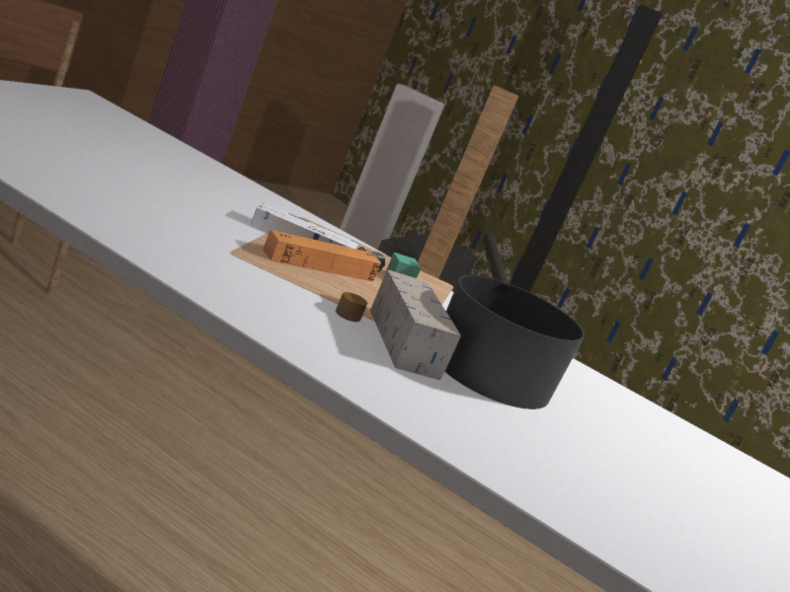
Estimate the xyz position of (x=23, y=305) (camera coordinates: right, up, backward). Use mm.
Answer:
(-1164, -29, -2863)

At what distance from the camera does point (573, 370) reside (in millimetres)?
1542

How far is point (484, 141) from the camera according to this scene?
3115mm

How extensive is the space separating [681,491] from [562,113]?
3.508m

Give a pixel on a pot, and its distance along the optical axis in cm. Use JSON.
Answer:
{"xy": [506, 346], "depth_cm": 125.4}

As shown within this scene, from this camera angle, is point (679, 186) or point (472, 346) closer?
point (472, 346)

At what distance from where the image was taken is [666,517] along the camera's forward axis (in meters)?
1.147

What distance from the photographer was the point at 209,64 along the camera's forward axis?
335.6cm

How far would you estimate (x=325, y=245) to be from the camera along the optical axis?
1.514 m

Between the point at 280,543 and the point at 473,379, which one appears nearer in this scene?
the point at 473,379

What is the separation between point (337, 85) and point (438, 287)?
3.929 meters

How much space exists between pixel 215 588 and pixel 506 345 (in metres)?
1.103

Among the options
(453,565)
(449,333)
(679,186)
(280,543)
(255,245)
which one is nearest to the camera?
(449,333)

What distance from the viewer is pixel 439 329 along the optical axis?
1.237 metres

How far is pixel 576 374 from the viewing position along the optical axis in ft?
5.017

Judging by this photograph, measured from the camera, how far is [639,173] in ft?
13.730

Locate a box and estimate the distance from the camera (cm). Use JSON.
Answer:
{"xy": [414, 326], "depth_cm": 122.7}

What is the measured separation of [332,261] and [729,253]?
2791 mm

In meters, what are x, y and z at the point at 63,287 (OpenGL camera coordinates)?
(-1.119, 0.028, -3.088)
